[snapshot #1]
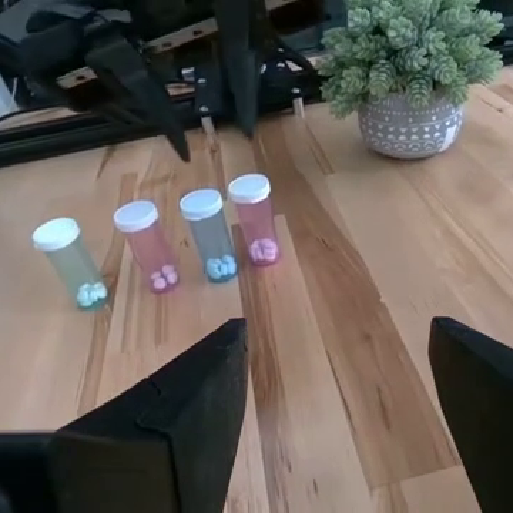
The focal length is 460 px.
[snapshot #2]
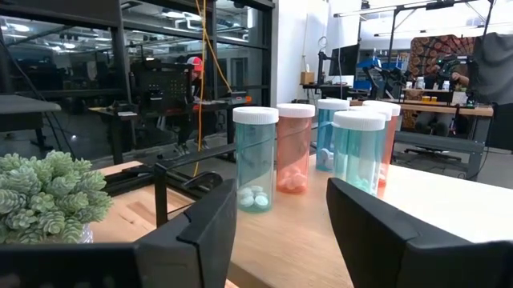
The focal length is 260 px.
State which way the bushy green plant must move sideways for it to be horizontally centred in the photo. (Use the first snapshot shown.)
Left
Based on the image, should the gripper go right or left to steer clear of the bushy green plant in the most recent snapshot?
Right
